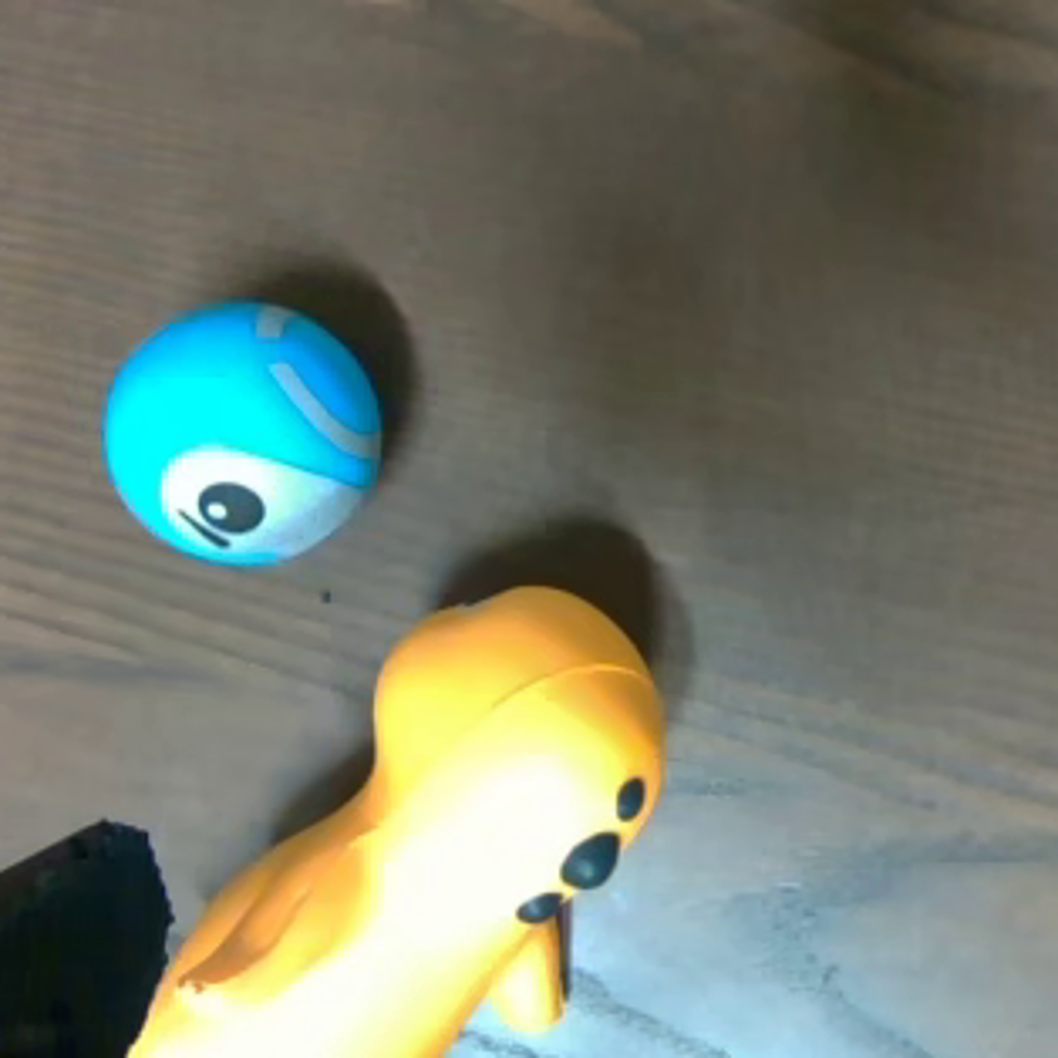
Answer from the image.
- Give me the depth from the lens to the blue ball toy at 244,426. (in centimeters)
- ~22.3 centimeters.
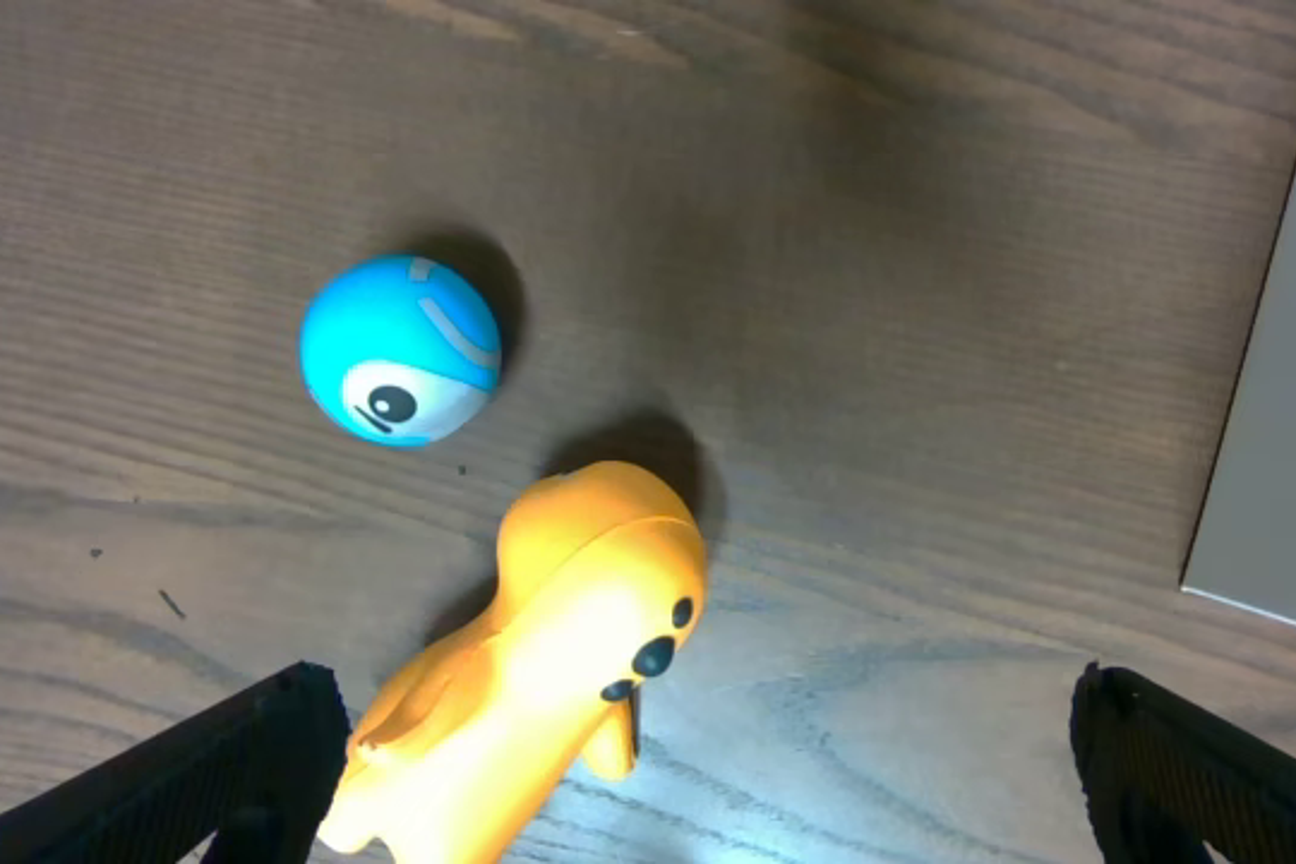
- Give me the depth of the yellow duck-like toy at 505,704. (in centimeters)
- ~21.0 centimeters.
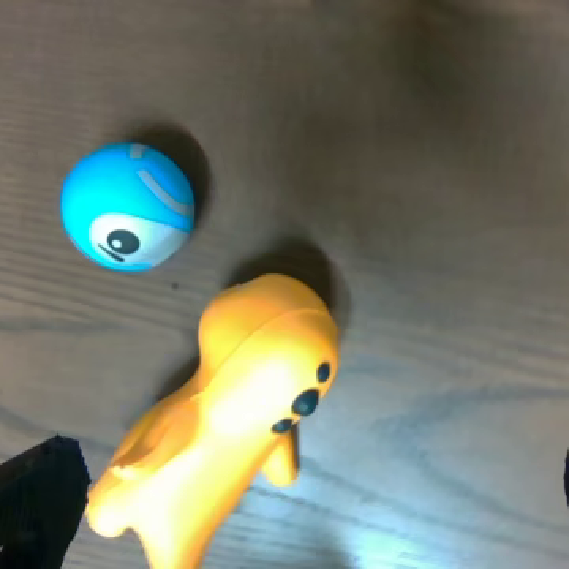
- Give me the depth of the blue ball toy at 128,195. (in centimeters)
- ~21.6 centimeters.
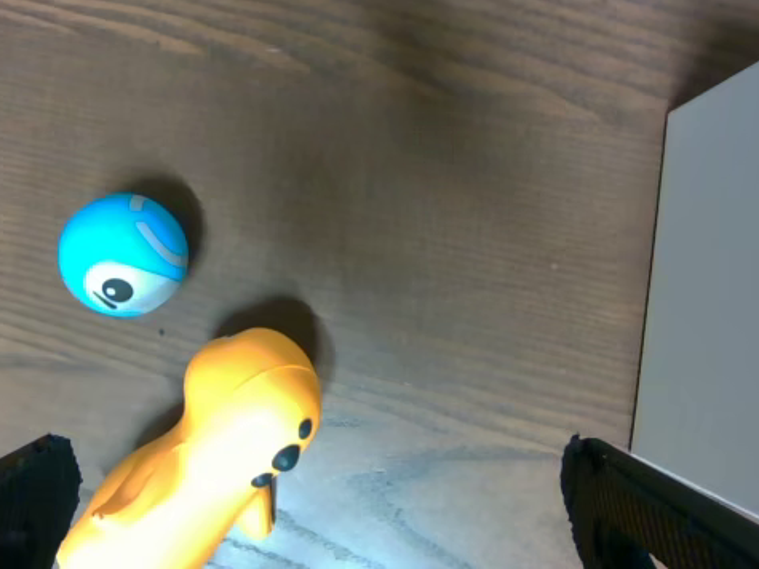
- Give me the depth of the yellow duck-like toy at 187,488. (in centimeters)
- ~21.2 centimeters.
